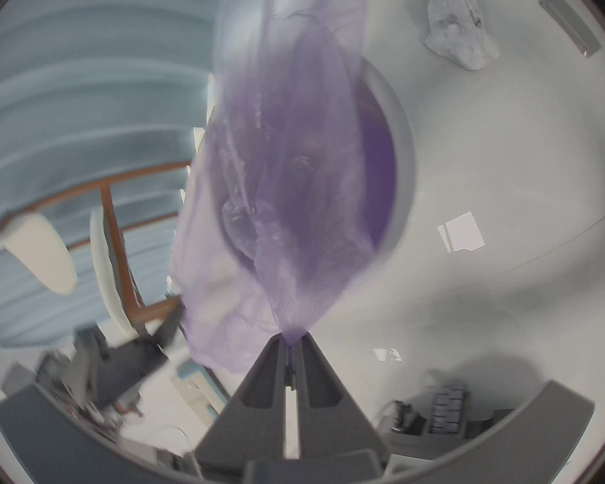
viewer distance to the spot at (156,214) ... 740mm
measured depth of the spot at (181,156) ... 589mm
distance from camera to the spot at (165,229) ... 1024mm
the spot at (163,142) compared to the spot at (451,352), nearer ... the spot at (451,352)
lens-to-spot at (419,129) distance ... 238mm
